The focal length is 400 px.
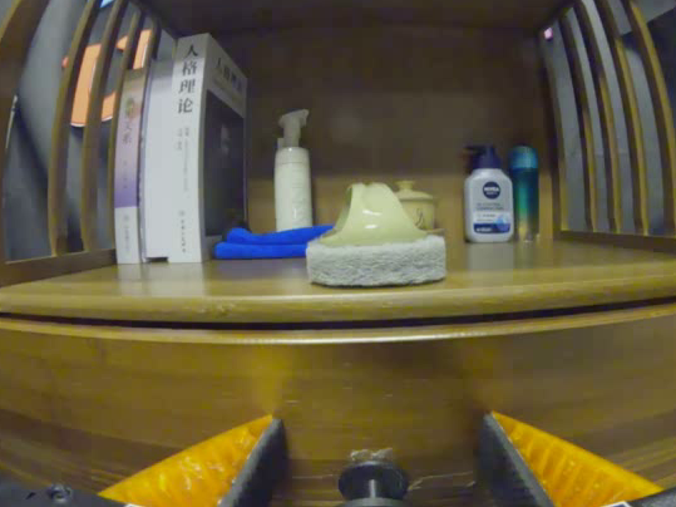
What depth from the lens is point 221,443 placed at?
0.120 m

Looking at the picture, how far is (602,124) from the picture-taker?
1.126ft

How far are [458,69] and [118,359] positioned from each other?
0.547 metres

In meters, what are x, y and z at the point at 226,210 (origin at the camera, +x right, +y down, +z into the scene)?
(-0.127, -0.056, 0.444)

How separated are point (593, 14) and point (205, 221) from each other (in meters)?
0.500

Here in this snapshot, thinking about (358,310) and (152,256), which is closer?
(358,310)

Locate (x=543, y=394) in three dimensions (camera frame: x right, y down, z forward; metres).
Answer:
(0.081, 0.065, 0.137)

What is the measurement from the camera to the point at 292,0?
0.413m

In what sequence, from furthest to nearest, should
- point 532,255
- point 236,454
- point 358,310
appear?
point 532,255
point 358,310
point 236,454

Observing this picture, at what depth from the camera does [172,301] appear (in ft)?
0.581

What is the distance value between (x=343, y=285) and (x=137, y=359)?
103 millimetres

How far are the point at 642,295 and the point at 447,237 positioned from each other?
1.176 ft

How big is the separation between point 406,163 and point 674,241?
13.49 inches

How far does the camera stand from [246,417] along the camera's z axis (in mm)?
146

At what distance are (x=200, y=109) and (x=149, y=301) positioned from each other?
0.255 m

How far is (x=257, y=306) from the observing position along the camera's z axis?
0.171 m

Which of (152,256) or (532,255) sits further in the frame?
(152,256)

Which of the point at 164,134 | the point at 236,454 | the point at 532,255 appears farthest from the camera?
the point at 164,134

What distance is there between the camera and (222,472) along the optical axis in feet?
0.338

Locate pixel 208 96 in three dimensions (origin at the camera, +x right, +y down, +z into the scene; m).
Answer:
(-0.135, -0.183, 0.367)

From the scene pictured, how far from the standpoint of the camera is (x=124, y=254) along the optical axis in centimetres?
37.7

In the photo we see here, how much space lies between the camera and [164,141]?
35.8 cm

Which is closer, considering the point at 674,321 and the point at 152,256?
the point at 674,321
